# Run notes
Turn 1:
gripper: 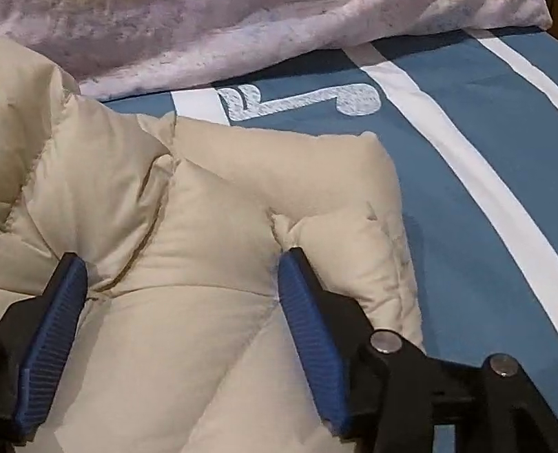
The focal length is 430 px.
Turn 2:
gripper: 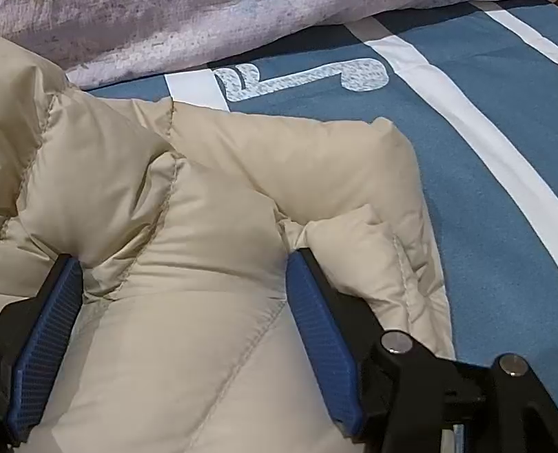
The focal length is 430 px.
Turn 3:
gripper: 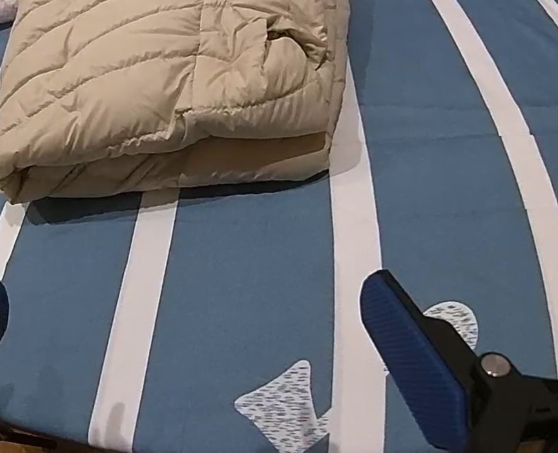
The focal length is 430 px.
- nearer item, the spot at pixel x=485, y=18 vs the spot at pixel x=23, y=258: spot at pixel x=23, y=258
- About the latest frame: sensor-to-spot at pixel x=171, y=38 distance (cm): 25.2
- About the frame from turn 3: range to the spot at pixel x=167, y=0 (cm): 26.8
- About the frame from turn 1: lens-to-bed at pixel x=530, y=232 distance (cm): 19.6
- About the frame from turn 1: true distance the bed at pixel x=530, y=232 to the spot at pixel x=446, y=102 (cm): 10.7
